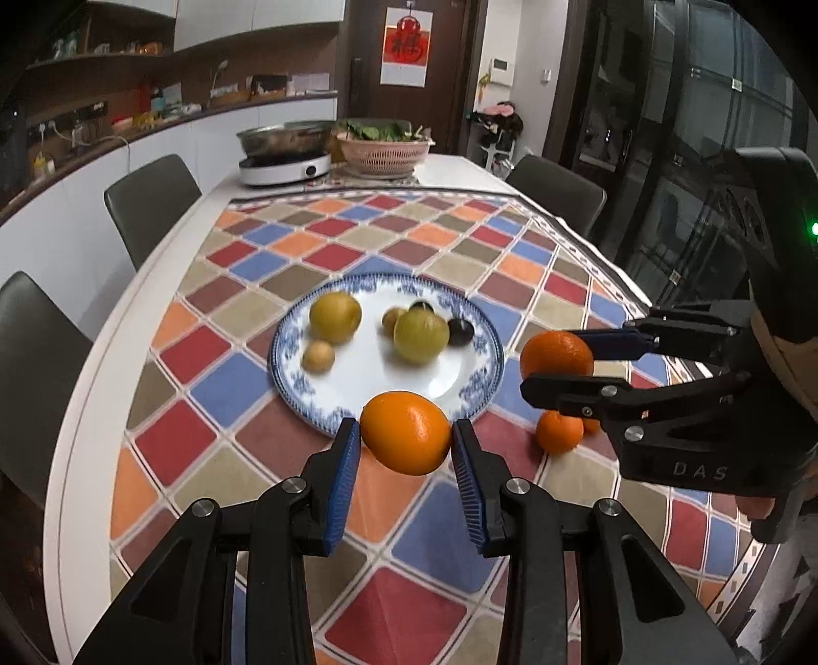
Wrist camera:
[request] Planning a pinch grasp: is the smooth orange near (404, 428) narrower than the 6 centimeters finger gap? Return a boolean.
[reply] true
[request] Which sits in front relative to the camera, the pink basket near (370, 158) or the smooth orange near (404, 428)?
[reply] smooth orange
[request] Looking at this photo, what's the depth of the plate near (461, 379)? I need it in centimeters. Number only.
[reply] 27.5
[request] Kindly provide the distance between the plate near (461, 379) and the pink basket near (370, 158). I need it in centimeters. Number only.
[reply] 61.2
